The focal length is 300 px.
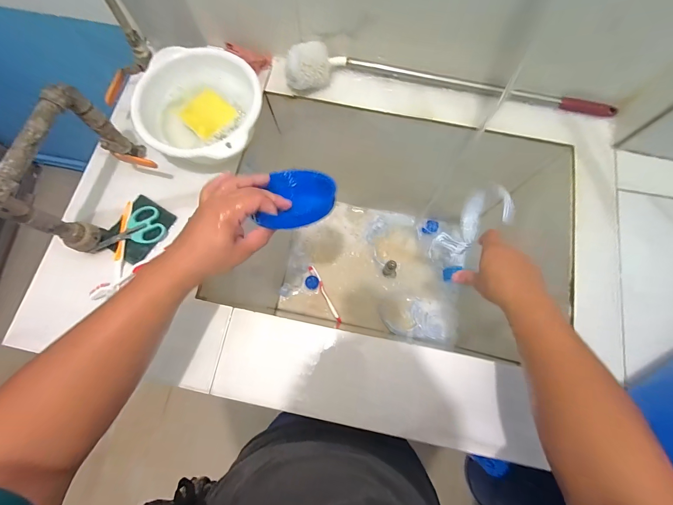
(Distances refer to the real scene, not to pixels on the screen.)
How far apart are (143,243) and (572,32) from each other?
78.3 cm

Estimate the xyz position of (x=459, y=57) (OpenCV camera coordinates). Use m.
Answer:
(0.242, -0.383, 0.595)

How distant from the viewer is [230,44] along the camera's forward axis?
59.8cm

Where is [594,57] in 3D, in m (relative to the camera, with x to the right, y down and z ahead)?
(0.426, -0.322, 0.501)

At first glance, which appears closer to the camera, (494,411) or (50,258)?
(494,411)

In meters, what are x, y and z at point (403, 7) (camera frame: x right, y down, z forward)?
(0.126, -0.461, 0.570)

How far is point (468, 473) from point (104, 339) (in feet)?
4.346

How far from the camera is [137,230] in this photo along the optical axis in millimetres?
498

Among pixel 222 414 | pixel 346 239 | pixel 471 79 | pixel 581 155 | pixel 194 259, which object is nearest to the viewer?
pixel 194 259

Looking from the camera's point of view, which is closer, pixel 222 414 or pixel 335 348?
pixel 335 348

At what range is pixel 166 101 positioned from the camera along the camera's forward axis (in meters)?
0.523

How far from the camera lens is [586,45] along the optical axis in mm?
497

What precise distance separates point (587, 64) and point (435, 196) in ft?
1.461

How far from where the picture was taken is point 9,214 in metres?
0.365

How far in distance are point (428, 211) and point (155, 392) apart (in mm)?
1338

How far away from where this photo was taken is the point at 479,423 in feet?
1.451

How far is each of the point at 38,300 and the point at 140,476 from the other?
120.2 cm

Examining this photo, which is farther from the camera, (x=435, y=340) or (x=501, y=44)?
(x=435, y=340)

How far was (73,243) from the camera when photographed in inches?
18.08

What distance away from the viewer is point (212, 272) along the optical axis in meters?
0.345

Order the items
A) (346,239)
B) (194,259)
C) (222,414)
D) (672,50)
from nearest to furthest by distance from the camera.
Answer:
(194,259) → (672,50) → (346,239) → (222,414)

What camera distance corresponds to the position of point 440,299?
0.877 metres

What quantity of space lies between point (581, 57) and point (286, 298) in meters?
0.810
